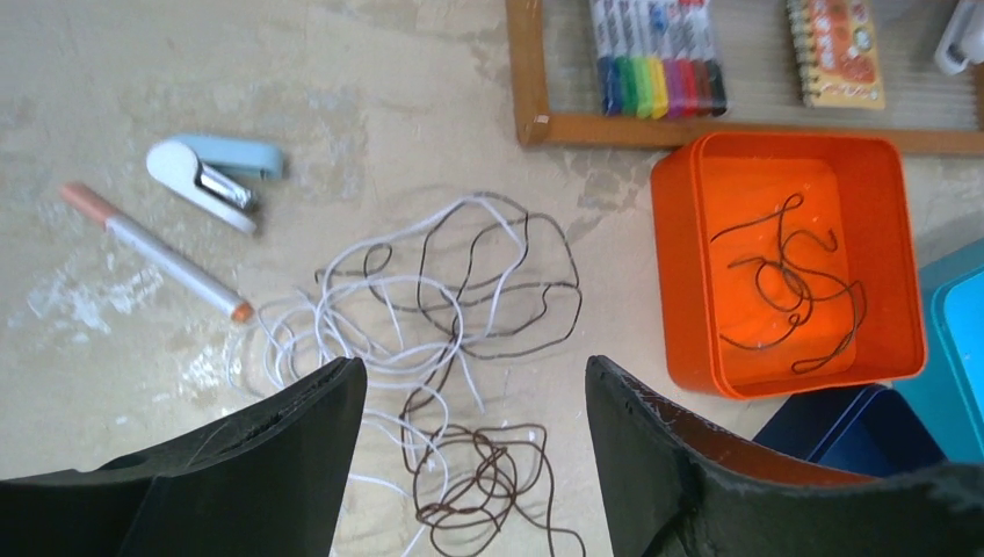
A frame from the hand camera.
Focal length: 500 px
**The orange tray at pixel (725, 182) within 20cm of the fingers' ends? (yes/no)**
no

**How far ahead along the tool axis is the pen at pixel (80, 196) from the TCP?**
Approximately 14.7cm.

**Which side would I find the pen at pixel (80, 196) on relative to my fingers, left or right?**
Confirmed: left.

